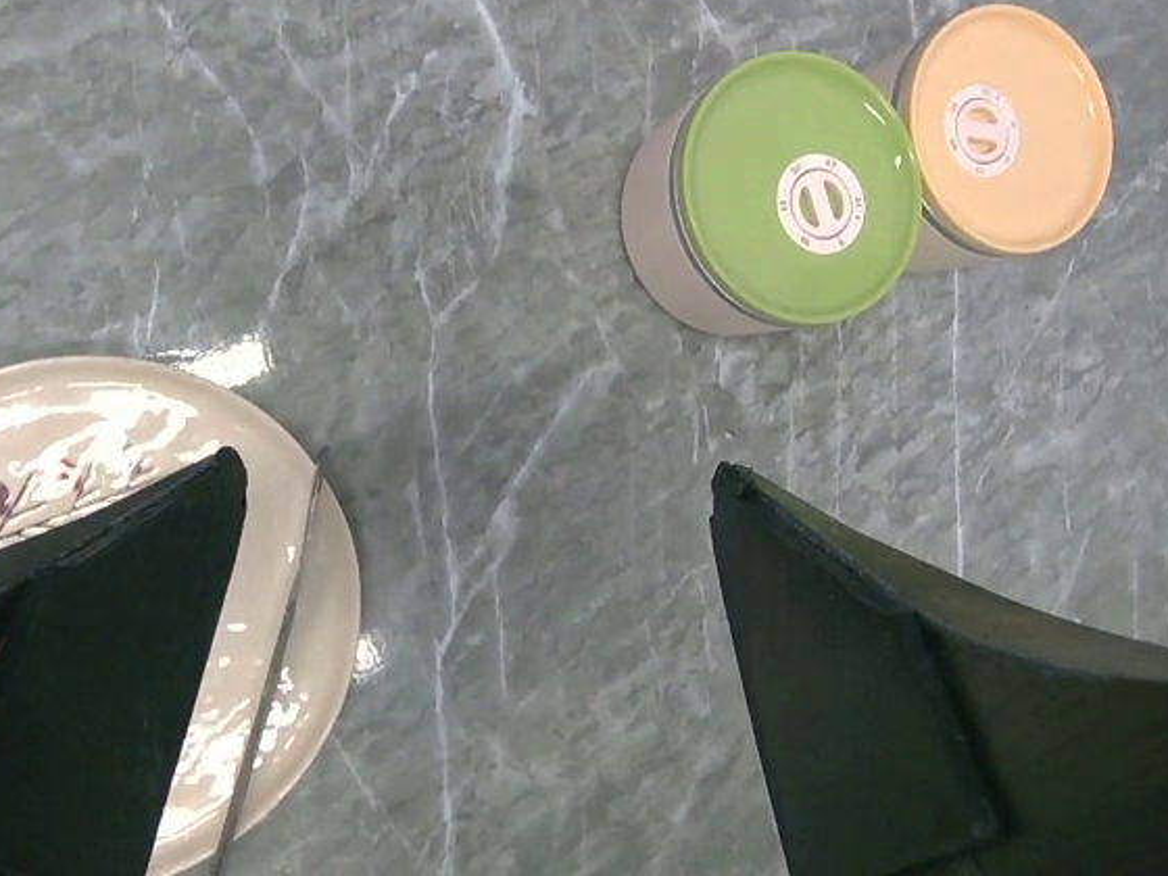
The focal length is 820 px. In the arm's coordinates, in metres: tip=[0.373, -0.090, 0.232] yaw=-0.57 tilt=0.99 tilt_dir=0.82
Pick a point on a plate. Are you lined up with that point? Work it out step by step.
Plate: at (26, 447)
Spot straight below the gripper: (367, 459)
Gap right in the image ≈ -0.134 m
Gap up in the image ≈ 0.004 m
Image right, in the arm's axes = (cos(yaw), sin(yaw)) = (cos(-0.57), sin(-0.57)) = (0.842, -0.540)
Image up, in the arm's axes = (-sin(yaw), cos(yaw)) = (0.540, 0.842)
Move = gap right × image right + gap up × image up = -0.134 × (0.842, -0.540) + 0.004 × (0.540, 0.842) = (-0.111, 0.076) m
New position = tip + move = (0.373, -0.090) + (-0.111, 0.076) = (0.262, -0.014) m
Length of the move = √((-0.111)² + 0.076²) = 0.135 m
Lined up (within 0.02 m)? 0.135 ≥ 0.02, so no
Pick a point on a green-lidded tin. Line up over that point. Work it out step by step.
Green-lidded tin: at (772, 197)
Spot straight below the gripper: (367, 459)
Gap right in the image ≈ 0.157 m
Gap up in the image ≈ 0.110 m
Image right, in the arm's axes = (cos(yaw), sin(yaw)) = (cos(-0.57), sin(-0.57)) = (0.842, -0.540)
Image up, in the arm's axes = (-sin(yaw), cos(yaw)) = (0.540, 0.842)
Move = gap right × image right + gap up × image up = 0.157 × (0.842, -0.540) + 0.110 × (0.540, 0.842) = (0.192, 0.008) m
New position = tip + move = (0.373, -0.090) + (0.192, 0.008) = (0.565, -0.082) m
Length of the move = √(0.192² + 0.008²) = 0.192 m
Lined up before the move (within 0.02 m)? 0.192 ≥ 0.02, so no
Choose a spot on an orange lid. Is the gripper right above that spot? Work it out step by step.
Orange lid: at (1004, 105)
Spot straight below the gripper: (367, 459)
Gap right in the image ≈ 0.278 m
Gap up in the image ≈ 0.164 m
Image right, in the arm's axes = (cos(yaw), sin(yaw)) = (cos(-0.57), sin(-0.57)) = (0.842, -0.540)
Image up, in the arm's axes = (-sin(yaw), cos(yaw)) = (0.540, 0.842)
Move = gap right × image right + gap up × image up = 0.278 × (0.842, -0.540) + 0.164 × (0.540, 0.842) = (0.323, -0.012) m
New position = tip + move = (0.373, -0.090) + (0.323, -0.012) = (0.696, -0.102) m
Length of the move = √(0.323² + (-0.012)²) = 0.323 m
Lined up (within 0.02 m)? 0.323 ≥ 0.02, so no
